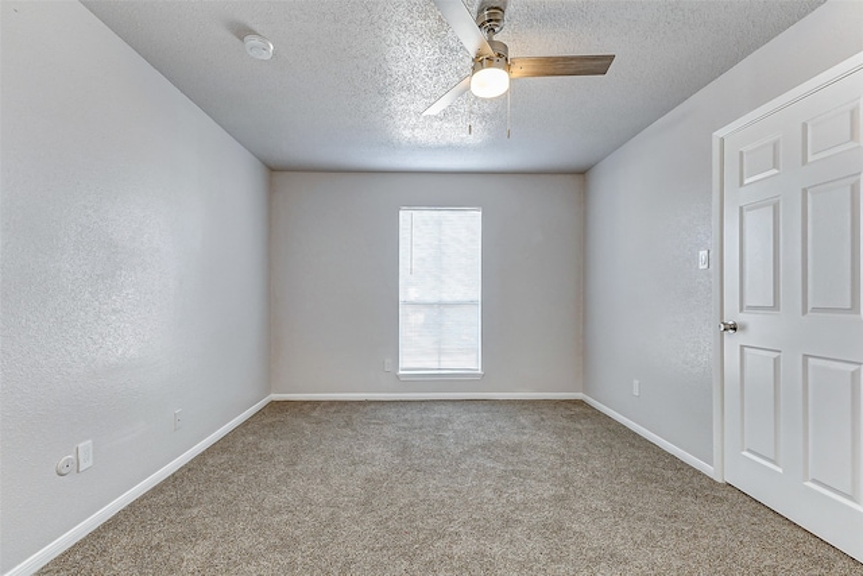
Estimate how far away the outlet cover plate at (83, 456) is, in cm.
193.1
